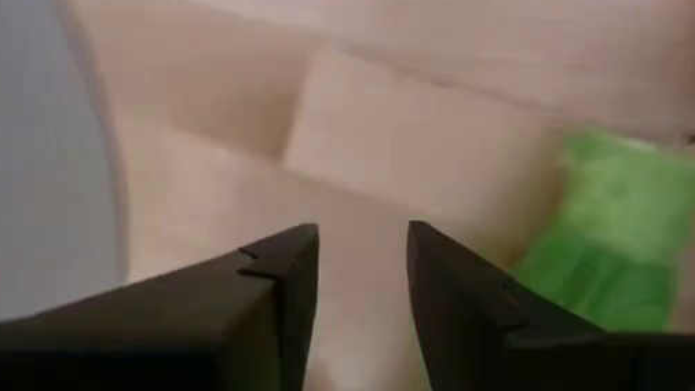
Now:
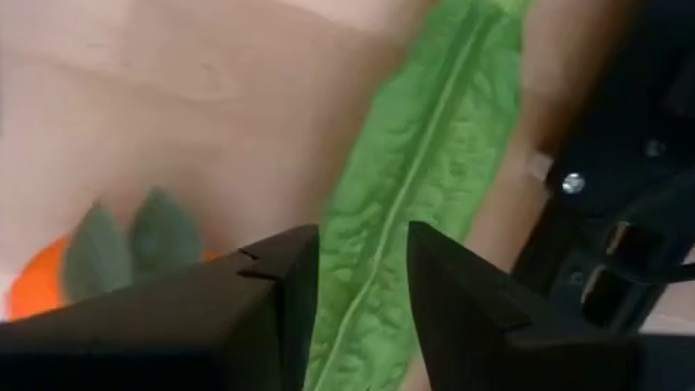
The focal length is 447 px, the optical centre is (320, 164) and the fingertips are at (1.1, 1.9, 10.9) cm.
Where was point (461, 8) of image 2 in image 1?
[576, 251]
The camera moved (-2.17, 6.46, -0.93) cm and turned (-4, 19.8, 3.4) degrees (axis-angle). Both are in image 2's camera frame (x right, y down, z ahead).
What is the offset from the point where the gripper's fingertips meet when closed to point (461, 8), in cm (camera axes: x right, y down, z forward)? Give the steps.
In image 1: (576, 251)
Lens distortion: small
With the camera's turn undone = (576, 251) rotated by (4, -19.8, -3.4) degrees = (401, 201)
Shift in y = 201 - 8 = 193 px
Pixels from centre = 201 - 164 = 37 px
Depth = (focal length * move down - pixels from centre * move ahead) / shift = (447 * 6.46 - 37 * (-0.93)) / 193 = (2887.62 - (-34.41)) / 193 = 2922.03 / 193 = 15.1 cm
Right of the camera = (x - centre x) * depth / focal length = (461 - 320) * 15.1 / 447 = 4.8 cm
Down from the camera = (y - centre y) * depth / focal length = (8 - 164) * 15.1 / 447 = -5.3 cm
Offset = (right, down, depth) - fingertips = (4.8, -5.3, 15.1) - (1.1, 1.9, 10.9) = (3.7, -7.2, 4.2) cm
Between the fingers? no
